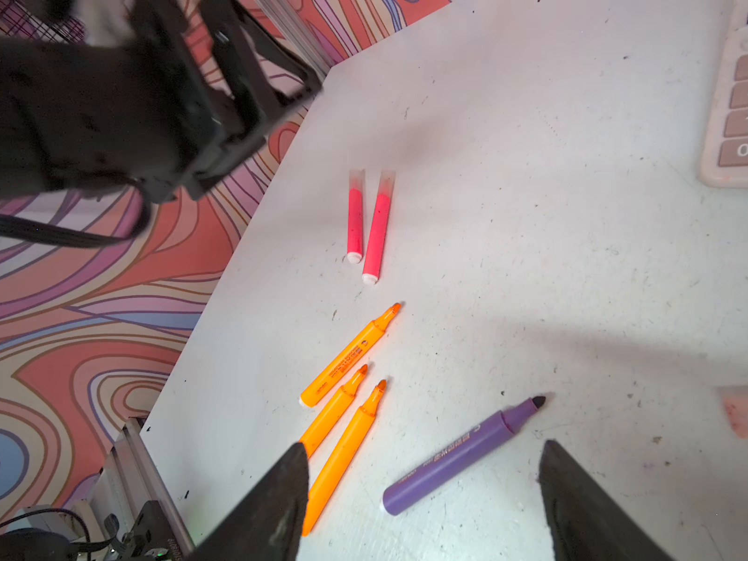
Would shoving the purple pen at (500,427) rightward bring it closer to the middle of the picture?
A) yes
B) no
B) no
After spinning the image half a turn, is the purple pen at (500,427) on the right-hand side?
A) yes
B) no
B) no
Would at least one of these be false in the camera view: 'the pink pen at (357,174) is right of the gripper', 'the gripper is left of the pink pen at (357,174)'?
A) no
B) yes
B) yes
